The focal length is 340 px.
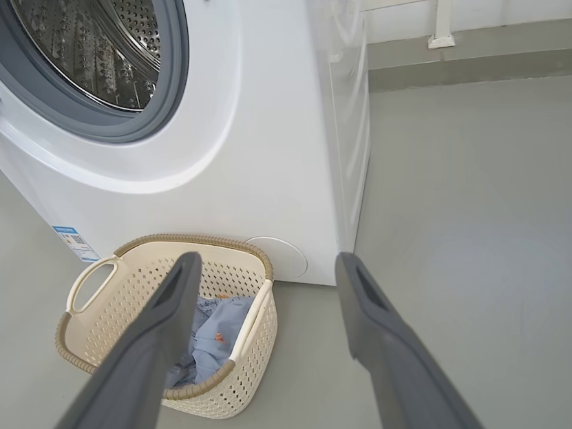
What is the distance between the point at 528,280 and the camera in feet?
1.659

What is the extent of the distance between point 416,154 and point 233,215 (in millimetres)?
492

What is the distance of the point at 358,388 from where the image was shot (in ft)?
1.439

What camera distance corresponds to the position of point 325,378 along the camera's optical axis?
45.6 cm

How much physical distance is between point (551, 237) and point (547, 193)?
109mm

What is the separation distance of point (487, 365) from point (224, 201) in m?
0.386

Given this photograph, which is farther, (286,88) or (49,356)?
(49,356)

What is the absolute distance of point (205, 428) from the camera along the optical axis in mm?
431

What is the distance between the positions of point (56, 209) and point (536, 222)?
828 millimetres

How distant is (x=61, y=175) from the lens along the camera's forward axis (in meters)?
0.511

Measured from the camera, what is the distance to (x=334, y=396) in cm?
43.8

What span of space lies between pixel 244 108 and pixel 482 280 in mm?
422

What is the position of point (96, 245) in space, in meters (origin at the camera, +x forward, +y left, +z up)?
(0.641, 0.373, -0.062)

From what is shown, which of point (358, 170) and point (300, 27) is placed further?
point (358, 170)

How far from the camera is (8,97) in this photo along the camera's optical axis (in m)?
0.444

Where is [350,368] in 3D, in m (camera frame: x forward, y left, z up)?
(0.460, -0.083, -0.203)

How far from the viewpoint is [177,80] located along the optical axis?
1.210ft

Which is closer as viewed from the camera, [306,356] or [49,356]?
[306,356]

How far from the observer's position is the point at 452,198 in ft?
2.154

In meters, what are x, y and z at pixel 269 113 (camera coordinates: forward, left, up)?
(0.351, 0.018, 0.105)

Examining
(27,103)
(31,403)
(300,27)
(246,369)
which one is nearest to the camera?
(300,27)

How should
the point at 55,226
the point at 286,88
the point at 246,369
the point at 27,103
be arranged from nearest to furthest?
the point at 286,88, the point at 246,369, the point at 27,103, the point at 55,226

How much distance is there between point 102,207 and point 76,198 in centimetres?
5.2
